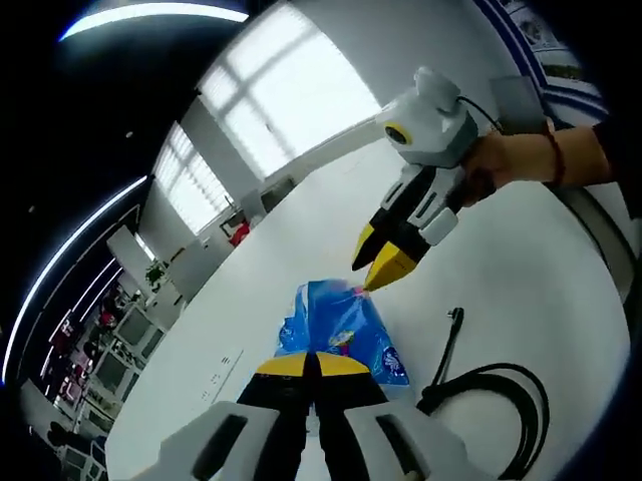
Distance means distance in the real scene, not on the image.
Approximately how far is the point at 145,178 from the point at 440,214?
16.768ft

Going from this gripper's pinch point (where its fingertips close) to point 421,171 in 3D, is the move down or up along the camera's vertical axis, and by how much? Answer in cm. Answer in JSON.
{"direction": "up", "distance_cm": 12.8}

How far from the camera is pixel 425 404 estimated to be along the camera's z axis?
125mm

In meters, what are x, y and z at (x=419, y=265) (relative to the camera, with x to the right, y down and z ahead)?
(0.144, 0.014, 0.270)

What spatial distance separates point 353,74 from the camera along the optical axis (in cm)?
136.6

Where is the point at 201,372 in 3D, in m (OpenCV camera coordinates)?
(-0.245, 0.251, 0.355)

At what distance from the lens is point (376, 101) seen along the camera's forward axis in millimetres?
1473

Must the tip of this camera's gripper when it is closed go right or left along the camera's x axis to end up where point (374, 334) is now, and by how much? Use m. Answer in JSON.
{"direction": "right", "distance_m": 0.042}

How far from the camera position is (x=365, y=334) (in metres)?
0.131

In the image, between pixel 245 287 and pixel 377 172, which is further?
pixel 377 172

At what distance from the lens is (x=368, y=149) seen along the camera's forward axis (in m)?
1.201

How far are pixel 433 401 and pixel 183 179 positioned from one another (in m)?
4.320

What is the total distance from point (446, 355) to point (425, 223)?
4.79 inches

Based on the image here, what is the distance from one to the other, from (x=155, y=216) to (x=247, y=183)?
3535mm

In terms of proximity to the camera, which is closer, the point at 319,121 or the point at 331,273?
the point at 331,273

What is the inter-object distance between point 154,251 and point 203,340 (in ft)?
21.429

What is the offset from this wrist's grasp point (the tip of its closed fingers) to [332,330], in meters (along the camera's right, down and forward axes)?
(0.014, 0.000, 0.012)

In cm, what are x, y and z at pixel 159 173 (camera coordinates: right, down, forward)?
(-334.2, -173.6, 340.5)

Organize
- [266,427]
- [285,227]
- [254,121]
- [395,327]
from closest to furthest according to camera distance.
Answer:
1. [266,427]
2. [395,327]
3. [285,227]
4. [254,121]

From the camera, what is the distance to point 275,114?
192.2 cm

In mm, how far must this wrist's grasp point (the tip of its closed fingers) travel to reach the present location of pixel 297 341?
17

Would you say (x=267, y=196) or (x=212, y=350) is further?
(x=267, y=196)

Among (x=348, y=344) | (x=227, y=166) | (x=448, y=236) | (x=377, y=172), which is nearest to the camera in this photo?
(x=348, y=344)

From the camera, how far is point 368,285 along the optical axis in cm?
17.6

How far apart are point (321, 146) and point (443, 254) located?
6.758 feet

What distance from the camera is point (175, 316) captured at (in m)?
2.319

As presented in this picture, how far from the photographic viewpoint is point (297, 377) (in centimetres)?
8.2
